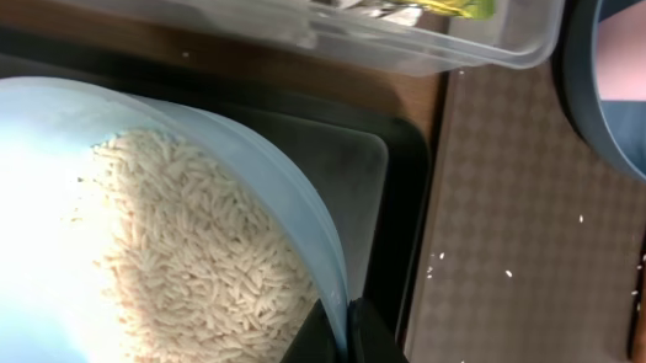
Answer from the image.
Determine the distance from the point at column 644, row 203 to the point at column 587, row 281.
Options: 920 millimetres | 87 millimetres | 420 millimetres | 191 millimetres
87 millimetres
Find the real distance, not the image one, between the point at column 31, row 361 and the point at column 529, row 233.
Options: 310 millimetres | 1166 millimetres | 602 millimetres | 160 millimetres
310 millimetres
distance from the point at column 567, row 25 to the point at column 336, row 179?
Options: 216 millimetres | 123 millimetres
216 millimetres
